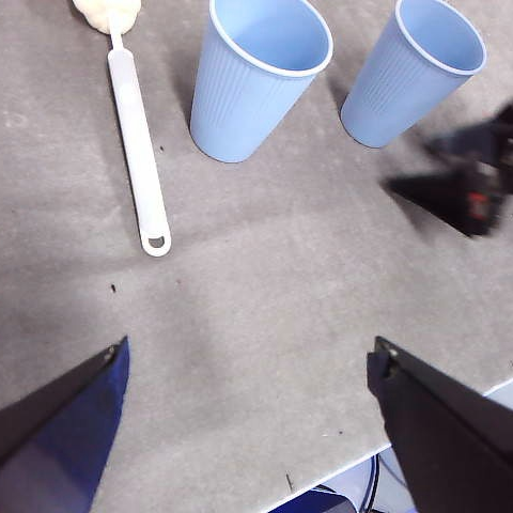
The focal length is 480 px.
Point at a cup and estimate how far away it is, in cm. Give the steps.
Location: (414, 70)
Edges: (377, 39), (433, 107)
Span in the image = sqrt((433 - 377)**2 + (107 - 39)**2) = 88 px
Actual span ~ 6.8 cm
Depth = focal length * actual span / span in the image = 480 * 6.8 / 88 = 37.1 cm
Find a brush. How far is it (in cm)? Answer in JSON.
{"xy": [137, 140], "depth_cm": 33.9}
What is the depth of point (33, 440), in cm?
8.4
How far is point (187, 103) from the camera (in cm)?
39.4
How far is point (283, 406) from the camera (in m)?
0.311
